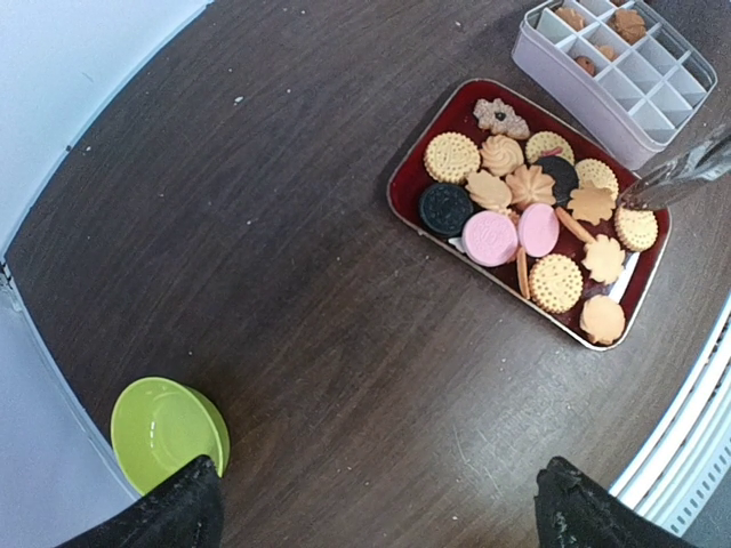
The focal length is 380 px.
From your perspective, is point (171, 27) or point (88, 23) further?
point (171, 27)

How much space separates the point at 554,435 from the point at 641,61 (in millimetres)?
373

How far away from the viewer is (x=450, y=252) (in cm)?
31.6

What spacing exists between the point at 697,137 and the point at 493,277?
0.33 meters

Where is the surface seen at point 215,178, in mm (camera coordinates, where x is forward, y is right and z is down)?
(342, -156, -104)

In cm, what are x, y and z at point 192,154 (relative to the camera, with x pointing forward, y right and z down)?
(34.9, -18.8, -13.5)

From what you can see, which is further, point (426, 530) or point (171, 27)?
point (171, 27)

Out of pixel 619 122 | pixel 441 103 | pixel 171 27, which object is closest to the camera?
pixel 619 122

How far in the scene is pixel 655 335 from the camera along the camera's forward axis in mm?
291

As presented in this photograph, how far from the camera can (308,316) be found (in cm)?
31.7

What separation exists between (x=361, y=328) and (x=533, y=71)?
303 millimetres

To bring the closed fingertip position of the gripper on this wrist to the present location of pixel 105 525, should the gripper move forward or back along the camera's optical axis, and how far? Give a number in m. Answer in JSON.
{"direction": "back", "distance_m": 0.039}

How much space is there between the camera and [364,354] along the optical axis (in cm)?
30.9

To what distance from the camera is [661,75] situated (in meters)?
0.29

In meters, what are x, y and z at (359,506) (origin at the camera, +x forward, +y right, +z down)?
(0.291, -0.014, 0.187)

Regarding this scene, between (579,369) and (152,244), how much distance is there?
0.42 m

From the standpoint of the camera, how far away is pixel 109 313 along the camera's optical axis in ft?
1.09

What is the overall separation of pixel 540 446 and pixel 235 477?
0.882ft

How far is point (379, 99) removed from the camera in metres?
0.34

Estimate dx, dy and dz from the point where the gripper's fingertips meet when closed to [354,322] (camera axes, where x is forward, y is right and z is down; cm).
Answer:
(22.0, -1.8, -2.3)

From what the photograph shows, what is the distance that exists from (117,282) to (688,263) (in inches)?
22.89

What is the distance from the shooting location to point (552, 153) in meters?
0.31

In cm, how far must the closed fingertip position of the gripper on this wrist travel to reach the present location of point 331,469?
23.1

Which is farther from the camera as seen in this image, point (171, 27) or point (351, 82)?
point (171, 27)

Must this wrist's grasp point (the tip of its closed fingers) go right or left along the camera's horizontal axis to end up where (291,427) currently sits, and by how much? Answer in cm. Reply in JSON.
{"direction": "left", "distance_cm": 7.2}

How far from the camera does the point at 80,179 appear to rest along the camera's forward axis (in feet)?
1.19

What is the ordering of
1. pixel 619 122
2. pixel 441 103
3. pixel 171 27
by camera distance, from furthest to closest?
pixel 171 27
pixel 441 103
pixel 619 122
